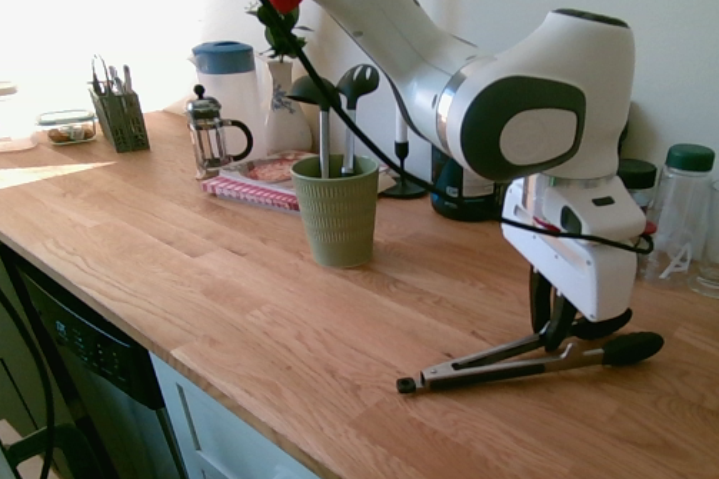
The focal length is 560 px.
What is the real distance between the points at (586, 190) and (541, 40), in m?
0.14
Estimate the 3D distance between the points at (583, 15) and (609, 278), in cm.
21.6
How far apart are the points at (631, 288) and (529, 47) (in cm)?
22.7
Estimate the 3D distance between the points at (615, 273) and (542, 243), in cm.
10.5
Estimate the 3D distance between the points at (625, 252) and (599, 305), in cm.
5.2
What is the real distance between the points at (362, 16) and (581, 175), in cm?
22.9
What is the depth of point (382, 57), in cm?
49.7
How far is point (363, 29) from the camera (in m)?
0.47
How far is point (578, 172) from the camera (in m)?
0.50
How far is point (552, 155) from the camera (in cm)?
46.1
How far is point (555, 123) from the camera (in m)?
0.45
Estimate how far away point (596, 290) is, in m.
0.51
